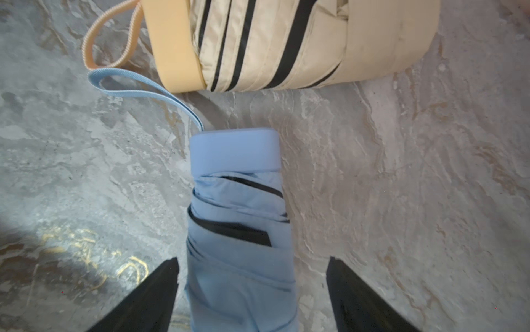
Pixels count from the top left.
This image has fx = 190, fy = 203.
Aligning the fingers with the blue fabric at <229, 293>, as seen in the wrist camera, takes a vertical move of 0.2 in down.
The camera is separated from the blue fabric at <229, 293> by 3.6 in.
